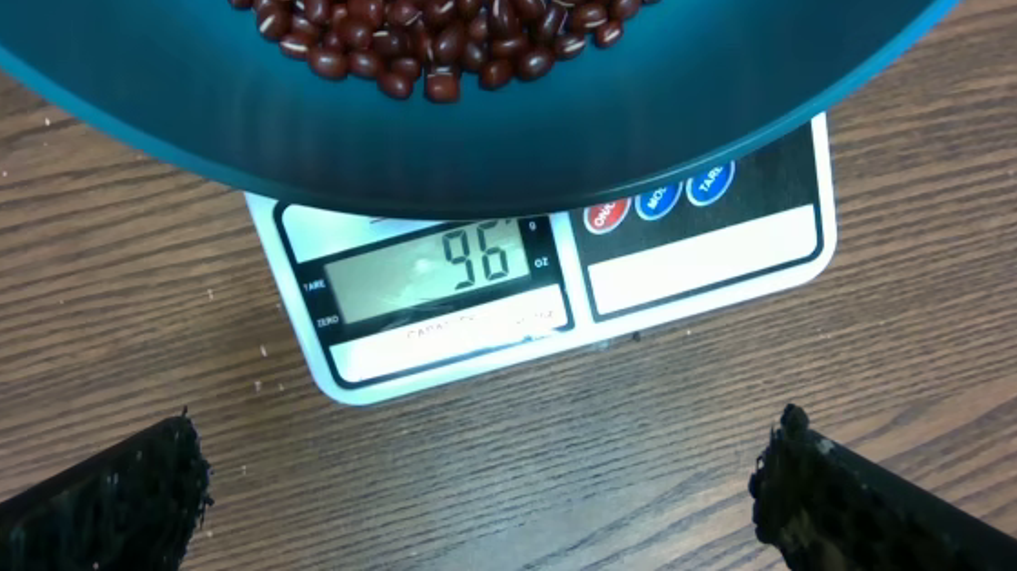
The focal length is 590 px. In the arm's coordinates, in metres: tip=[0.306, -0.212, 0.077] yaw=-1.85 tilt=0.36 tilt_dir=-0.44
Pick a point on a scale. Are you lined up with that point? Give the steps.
Scale: pixel (430, 300)
Going straight down, the gripper lands at: (477, 342)
Offset right in the image ≈ -0.013 m
Offset up in the image ≈ 0.012 m
Image right, in the arm's axes = (cos(yaw), sin(yaw)) = (cos(-1.85), sin(-1.85)) = (-0.276, -0.961)
Image up, in the arm's axes = (-sin(yaw), cos(yaw)) = (0.961, -0.276)
Move = offset right × image right + offset up × image up = -0.013 × (-0.276, -0.961) + 0.012 × (0.961, -0.276) = (0.015, 0.009) m
New position = tip + move = (0.306, -0.212) + (0.015, 0.009) = (0.321, -0.203) m
Length of the move = √(0.015² + 0.009²) = 0.017 m
Lined up (within 0.02 m)? 0.017 < 0.02, so yes
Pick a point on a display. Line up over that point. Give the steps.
Display: pixel (466, 259)
Going straight down, the gripper lands at: (477, 342)
Offset right in the image ≈ -0.003 m
Offset up in the image ≈ 0.024 m
Image right, in the arm's axes = (cos(yaw), sin(yaw)) = (cos(-1.85), sin(-1.85)) = (-0.276, -0.961)
Image up, in the arm's axes = (-sin(yaw), cos(yaw)) = (0.961, -0.276)
Move = offset right × image right + offset up × image up = -0.003 × (-0.276, -0.961) + 0.024 × (0.961, -0.276) = (0.024, -0.004) m
New position = tip + move = (0.306, -0.212) + (0.024, -0.004) = (0.330, -0.216) m
Length of the move = √(0.024² + (-0.004)²) = 0.024 m
Lined up before the move (within 0.02 m)? 0.024 ≥ 0.02, so no
